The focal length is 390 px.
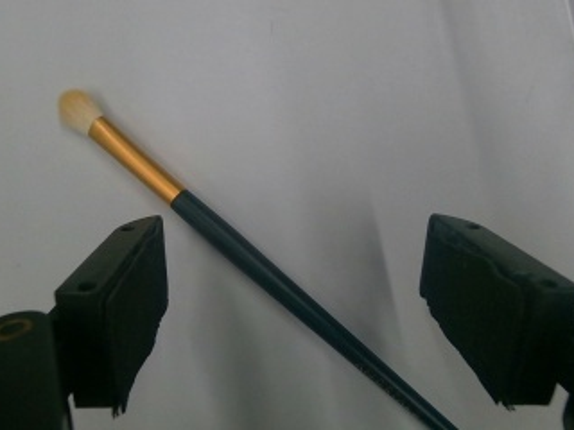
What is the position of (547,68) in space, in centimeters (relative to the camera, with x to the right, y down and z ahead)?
(8.2, -4.6, 12.9)

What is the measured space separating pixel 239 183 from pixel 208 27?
0.052m

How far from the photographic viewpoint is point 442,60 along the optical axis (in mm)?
127

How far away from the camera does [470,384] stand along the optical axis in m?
0.122

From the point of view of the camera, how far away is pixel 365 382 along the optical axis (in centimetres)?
12.1

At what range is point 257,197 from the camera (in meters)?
0.122

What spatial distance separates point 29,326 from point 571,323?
0.288 ft

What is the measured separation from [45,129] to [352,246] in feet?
0.342

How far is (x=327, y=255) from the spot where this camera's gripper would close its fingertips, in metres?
0.016

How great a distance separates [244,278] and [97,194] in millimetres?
54

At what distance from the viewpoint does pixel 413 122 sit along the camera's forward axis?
12.6cm

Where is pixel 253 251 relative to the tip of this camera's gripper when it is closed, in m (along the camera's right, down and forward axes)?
(-0.011, 0.004, 0.004)

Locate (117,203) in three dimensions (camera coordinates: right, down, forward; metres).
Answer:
(-0.054, -0.004, 0.119)

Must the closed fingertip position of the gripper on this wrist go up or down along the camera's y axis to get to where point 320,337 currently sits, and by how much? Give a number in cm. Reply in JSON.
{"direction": "down", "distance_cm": 3.1}

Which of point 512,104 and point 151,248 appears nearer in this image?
point 151,248

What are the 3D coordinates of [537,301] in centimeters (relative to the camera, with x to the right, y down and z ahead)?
(4.0, 1.4, 6.5)

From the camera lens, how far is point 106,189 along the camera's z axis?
11.9 centimetres

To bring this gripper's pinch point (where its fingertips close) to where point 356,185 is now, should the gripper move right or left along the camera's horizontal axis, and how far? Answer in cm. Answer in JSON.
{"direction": "right", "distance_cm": 2.1}

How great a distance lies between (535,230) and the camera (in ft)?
0.413

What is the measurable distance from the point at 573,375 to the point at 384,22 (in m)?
0.108

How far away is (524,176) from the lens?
0.127 meters

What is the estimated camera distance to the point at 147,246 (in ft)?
0.266

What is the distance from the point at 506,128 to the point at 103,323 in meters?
0.127

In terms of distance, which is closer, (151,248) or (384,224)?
(151,248)
